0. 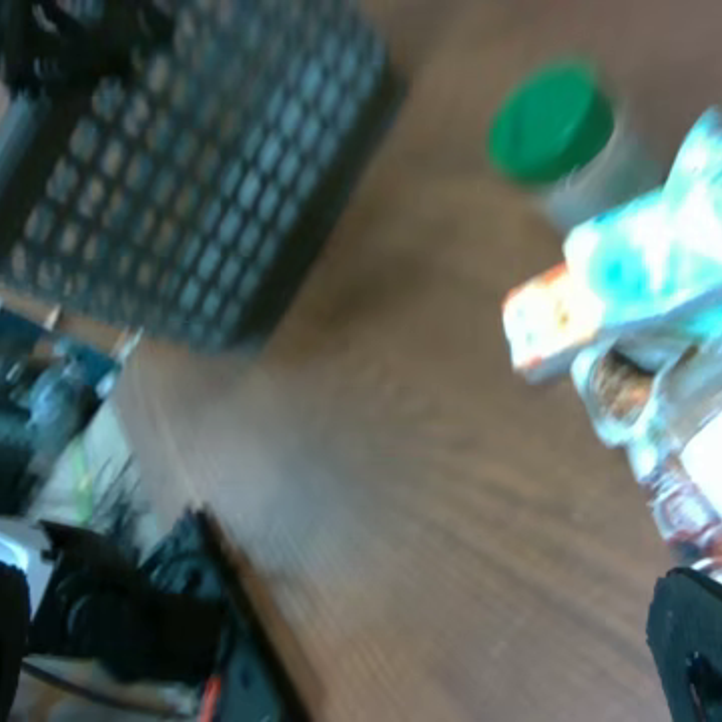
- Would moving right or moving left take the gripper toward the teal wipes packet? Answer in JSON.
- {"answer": "right"}
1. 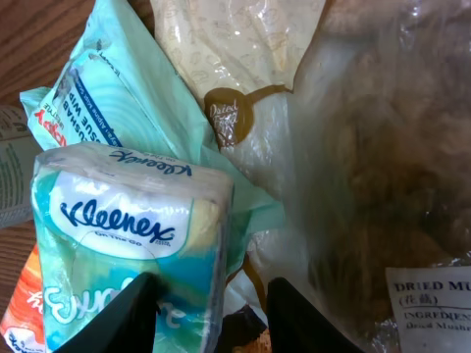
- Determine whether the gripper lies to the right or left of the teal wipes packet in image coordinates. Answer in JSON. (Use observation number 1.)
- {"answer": "right"}
